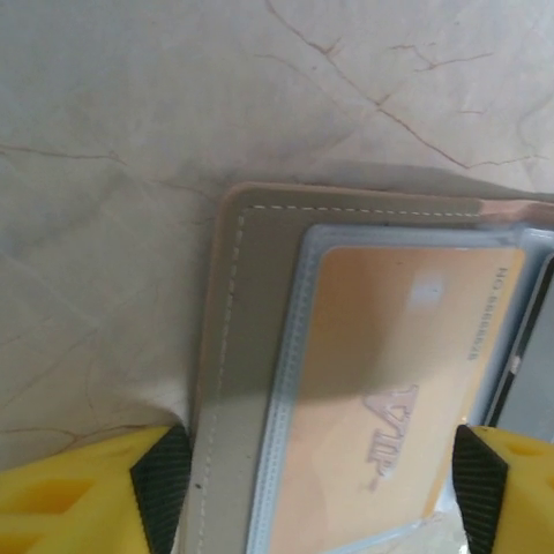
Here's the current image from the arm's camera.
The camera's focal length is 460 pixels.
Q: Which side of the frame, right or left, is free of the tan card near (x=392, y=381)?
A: left
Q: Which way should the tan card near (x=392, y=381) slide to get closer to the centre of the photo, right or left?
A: left
